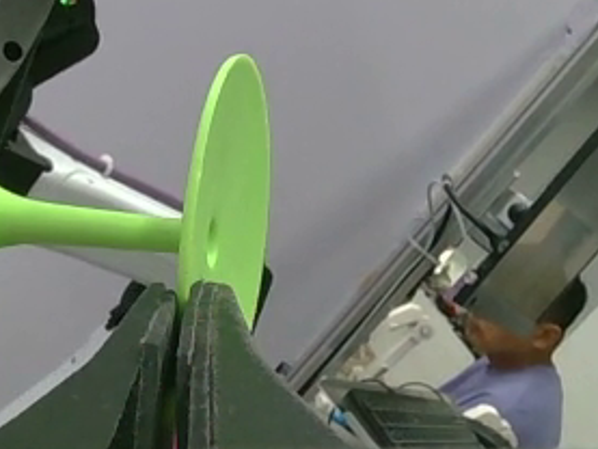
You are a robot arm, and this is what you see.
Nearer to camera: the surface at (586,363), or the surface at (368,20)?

the surface at (368,20)

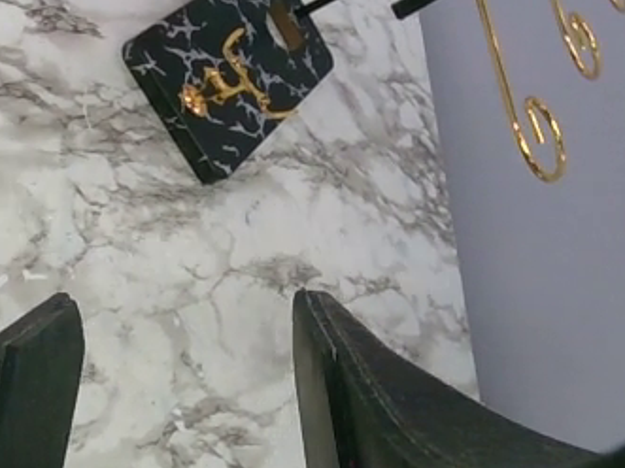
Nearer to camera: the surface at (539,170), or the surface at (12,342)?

the surface at (12,342)

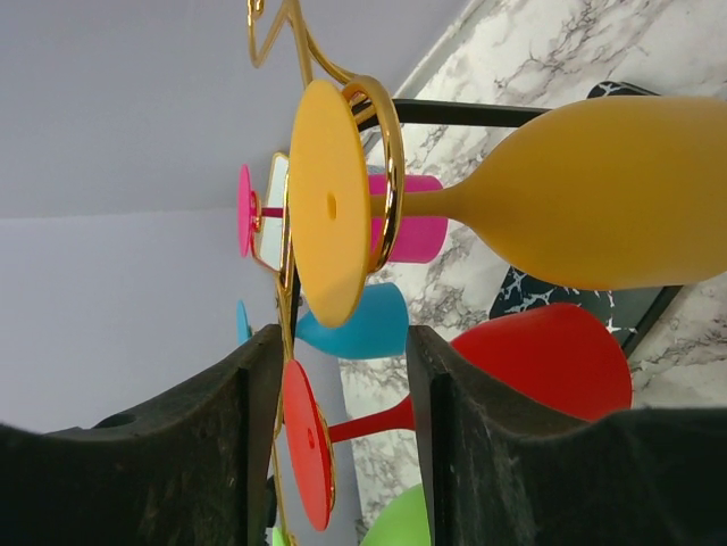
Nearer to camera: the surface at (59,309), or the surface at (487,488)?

the surface at (487,488)

